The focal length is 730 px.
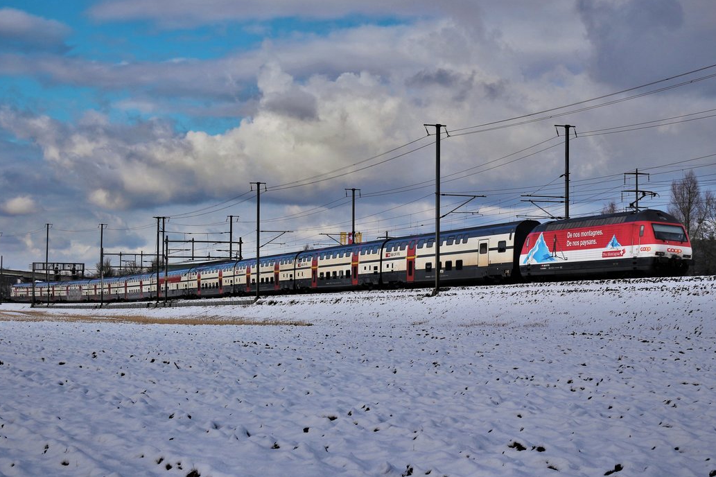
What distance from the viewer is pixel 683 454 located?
1096 centimetres

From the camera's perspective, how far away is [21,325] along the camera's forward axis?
29780mm

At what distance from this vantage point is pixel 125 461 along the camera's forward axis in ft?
32.9

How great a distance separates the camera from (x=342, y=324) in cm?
3856

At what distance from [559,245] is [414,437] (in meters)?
34.7

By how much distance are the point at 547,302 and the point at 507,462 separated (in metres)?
27.8

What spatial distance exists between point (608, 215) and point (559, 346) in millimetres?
22398

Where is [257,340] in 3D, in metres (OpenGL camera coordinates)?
(-3.21, -3.26, -23.42)

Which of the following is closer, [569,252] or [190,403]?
[190,403]

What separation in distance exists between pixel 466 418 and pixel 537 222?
125ft

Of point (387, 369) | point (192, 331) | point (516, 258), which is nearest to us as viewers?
point (387, 369)

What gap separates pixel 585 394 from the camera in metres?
14.4

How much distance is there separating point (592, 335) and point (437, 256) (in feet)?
69.2

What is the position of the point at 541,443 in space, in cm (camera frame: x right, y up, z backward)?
(279, -311, -1115)

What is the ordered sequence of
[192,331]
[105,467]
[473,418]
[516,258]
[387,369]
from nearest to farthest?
[105,467]
[473,418]
[387,369]
[192,331]
[516,258]

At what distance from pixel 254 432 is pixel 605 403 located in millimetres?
6690

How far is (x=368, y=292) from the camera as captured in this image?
2205 inches

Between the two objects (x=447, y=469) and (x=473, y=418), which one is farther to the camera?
(x=473, y=418)

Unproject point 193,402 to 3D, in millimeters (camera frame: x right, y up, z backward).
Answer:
(-2916, -2910, -13055)

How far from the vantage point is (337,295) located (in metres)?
56.2

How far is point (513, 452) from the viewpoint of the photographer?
10755 mm

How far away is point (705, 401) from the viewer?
1401 centimetres

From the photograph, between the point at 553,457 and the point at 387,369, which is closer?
the point at 553,457
